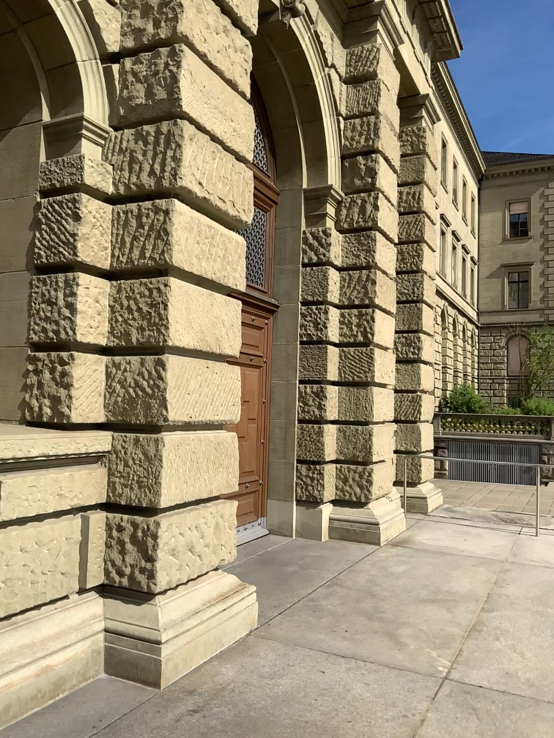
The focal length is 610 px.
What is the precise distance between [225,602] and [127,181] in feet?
9.60

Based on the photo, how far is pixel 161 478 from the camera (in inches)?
150

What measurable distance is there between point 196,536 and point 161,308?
1578mm

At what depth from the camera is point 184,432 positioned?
4.05 meters

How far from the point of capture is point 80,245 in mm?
4008

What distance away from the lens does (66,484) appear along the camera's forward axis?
12.0 ft

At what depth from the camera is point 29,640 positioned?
3244mm

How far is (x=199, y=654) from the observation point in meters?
3.89

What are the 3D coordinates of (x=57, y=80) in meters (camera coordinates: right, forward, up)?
(-1.46, 4.10, 1.88)

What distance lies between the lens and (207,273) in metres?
4.26

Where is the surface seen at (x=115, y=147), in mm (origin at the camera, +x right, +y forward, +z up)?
(-1085, 4137, 1448)

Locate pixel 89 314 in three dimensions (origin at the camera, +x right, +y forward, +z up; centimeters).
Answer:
(-120, 395, 30)

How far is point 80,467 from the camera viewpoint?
148 inches

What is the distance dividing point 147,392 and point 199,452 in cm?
57

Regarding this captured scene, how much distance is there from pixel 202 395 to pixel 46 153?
1.95m

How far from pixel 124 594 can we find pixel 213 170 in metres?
2.90

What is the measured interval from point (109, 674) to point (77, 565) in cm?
70

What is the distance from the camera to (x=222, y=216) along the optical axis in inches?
172
